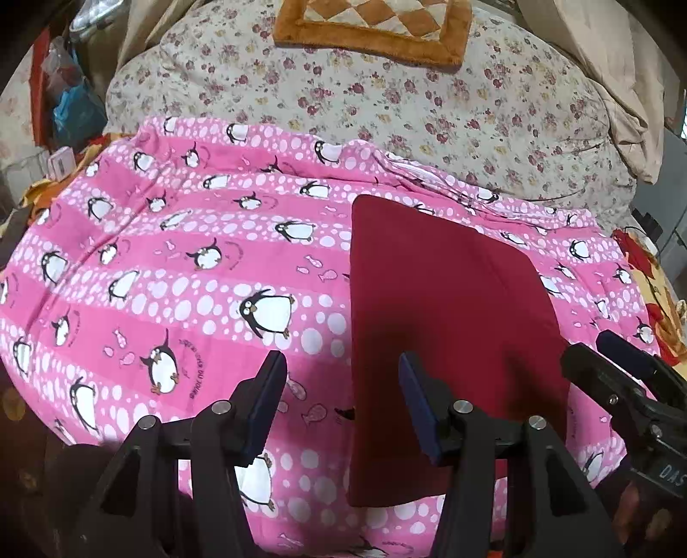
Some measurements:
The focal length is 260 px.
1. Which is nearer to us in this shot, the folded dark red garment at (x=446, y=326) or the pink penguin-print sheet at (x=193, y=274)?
The folded dark red garment.
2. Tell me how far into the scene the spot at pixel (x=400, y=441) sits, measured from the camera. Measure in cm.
13.0 centimetres.
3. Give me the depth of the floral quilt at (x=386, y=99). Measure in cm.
42.7 centimetres.
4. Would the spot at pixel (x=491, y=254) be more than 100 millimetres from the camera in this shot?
Yep.
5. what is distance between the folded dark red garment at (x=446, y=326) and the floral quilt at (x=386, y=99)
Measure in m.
0.476 metres.
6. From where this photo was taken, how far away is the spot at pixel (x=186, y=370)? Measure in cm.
19.2 centimetres.
